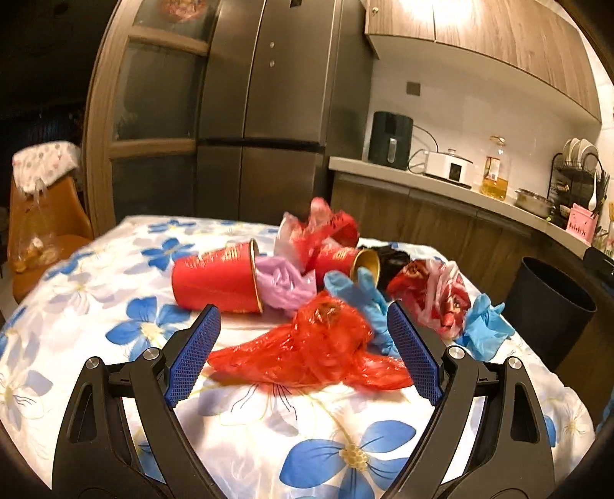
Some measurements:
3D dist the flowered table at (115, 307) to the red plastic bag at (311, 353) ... 8.1 inches
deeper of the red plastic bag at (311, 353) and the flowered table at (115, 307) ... the flowered table
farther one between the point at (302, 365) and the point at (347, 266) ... the point at (347, 266)
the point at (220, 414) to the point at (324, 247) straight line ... 7.5 inches
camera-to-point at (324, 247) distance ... 9.9 inches
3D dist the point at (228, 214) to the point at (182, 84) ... 31.5 inches
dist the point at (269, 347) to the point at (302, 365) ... 1.0 inches
